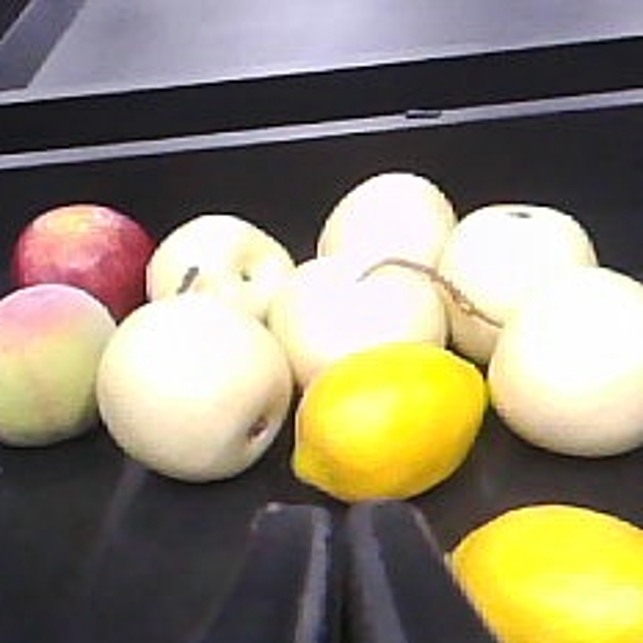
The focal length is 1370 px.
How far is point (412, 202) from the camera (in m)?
0.702
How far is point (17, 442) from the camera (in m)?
0.649
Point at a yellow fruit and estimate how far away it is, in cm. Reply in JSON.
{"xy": [393, 412], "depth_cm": 56.0}
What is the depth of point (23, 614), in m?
0.550
